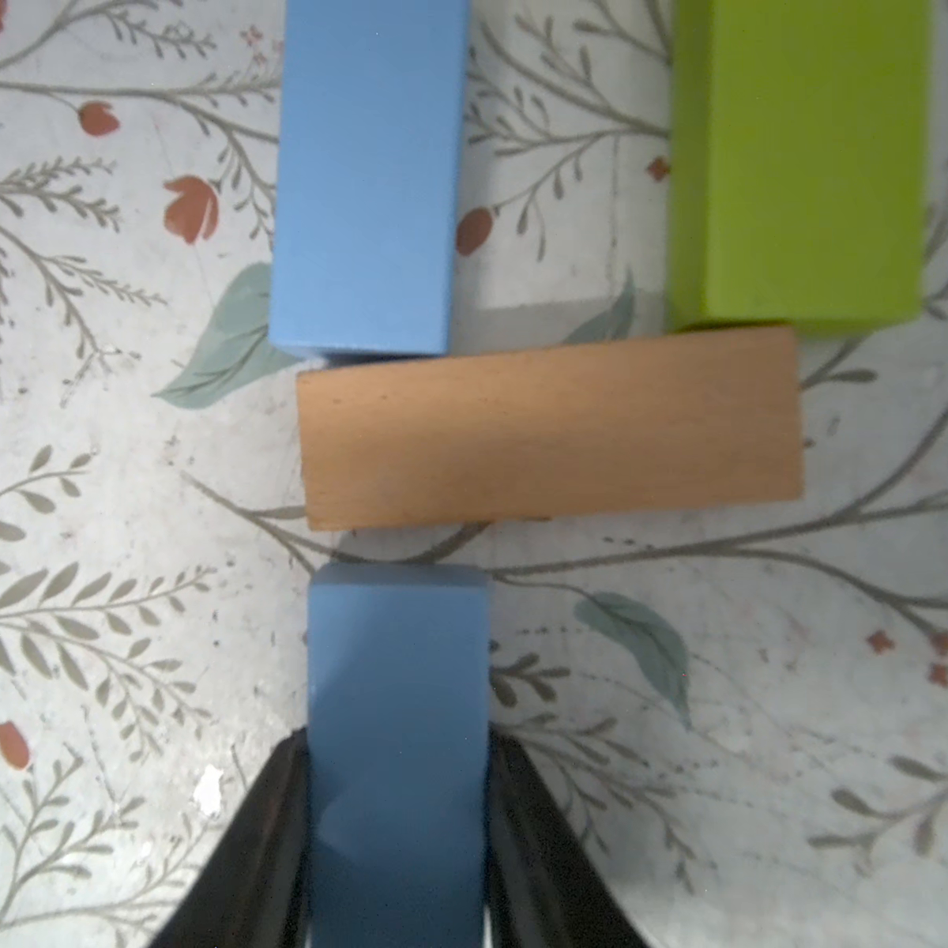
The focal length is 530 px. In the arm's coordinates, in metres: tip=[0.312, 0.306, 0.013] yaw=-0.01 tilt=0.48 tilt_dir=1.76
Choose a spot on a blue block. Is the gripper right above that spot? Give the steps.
Blue block: pixel (398, 630)
Going straight down, the gripper lands at: (408, 767)
Error right in the image ≈ 0.000 m
Error up in the image ≈ 0.026 m
Image right, in the arm's axes = (cos(yaw), sin(yaw)) = (cos(-0.01), sin(-0.01)) = (1.000, -0.010)
Image up, in the arm's axes = (-sin(yaw), cos(yaw)) = (0.010, 1.000)
Move = error right · image right + error up · image up = 0.000 · (1.000, -0.010) + 0.026 · (0.010, 1.000) = (0.000, 0.026) m
Target = tip + move = (0.312, 0.306) + (0.000, 0.026) = (0.312, 0.332) m
Distance to move = √(0.000² + 0.026²) = 0.026 m
Lined up (within 0.02 m)? 0.026 ≥ 0.02, so no
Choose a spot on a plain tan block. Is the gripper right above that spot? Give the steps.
Plain tan block: pixel (645, 423)
Going straight down, the gripper lands at: (408, 767)
Error right in the image ≈ 0.036 m
Error up in the image ≈ 0.056 m
Image right, in the arm's axes = (cos(yaw), sin(yaw)) = (cos(-0.01), sin(-0.01)) = (1.000, -0.010)
Image up, in the arm's axes = (-sin(yaw), cos(yaw)) = (0.010, 1.000)
Move = error right · image right + error up · image up = 0.036 · (1.000, -0.010) + 0.056 · (0.010, 1.000) = (0.037, 0.056) m
Target = tip + move = (0.312, 0.306) + (0.037, 0.056) = (0.349, 0.362) m
Distance to move = √(0.037² + 0.056²) = 0.067 m
Lined up (within 0.02 m)? 0.067 ≥ 0.02, so no
